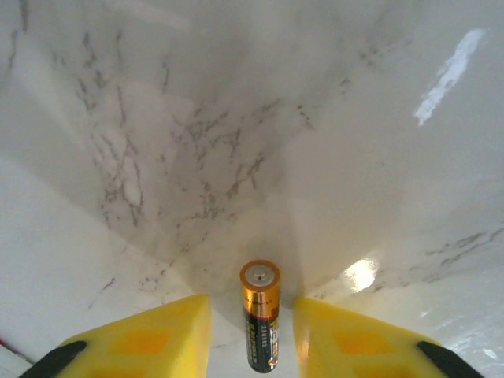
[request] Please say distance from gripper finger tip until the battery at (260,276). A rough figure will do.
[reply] Approximately 2 centimeters.
